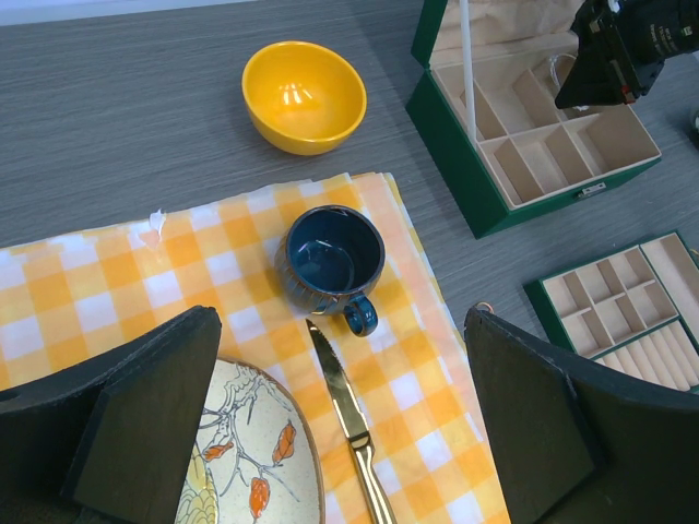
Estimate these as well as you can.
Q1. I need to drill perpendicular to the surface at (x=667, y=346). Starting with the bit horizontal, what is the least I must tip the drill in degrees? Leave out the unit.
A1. 89

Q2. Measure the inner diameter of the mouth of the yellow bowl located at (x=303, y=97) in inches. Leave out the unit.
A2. 4.0

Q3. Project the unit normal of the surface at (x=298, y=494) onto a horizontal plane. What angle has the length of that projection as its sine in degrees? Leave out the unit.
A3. 17

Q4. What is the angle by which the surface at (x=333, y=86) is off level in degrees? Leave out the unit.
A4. 61

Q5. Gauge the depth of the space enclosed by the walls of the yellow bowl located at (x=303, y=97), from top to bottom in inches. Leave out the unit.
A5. 1.9

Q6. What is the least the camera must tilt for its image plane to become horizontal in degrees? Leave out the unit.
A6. 25

